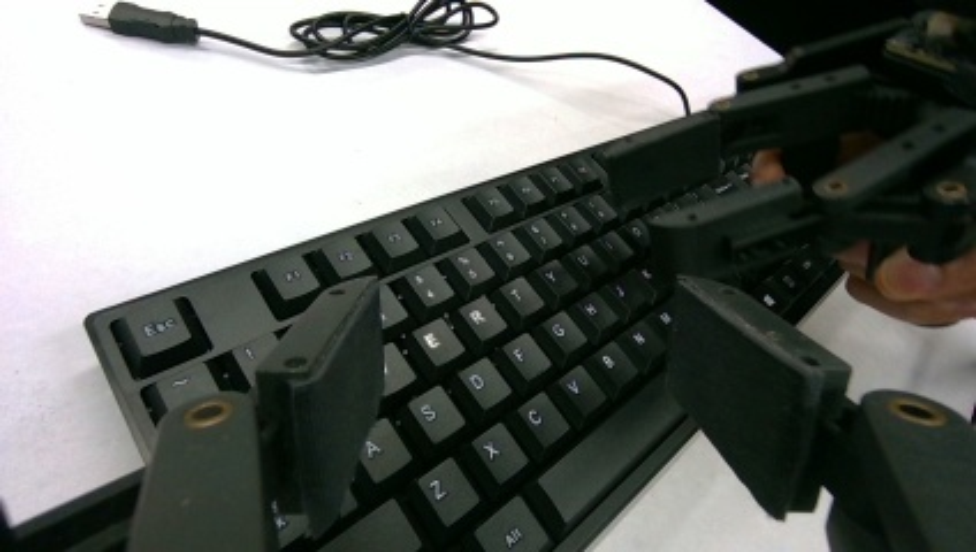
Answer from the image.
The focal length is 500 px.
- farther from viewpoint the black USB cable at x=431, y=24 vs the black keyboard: black USB cable
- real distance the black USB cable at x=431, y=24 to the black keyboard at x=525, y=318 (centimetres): 21
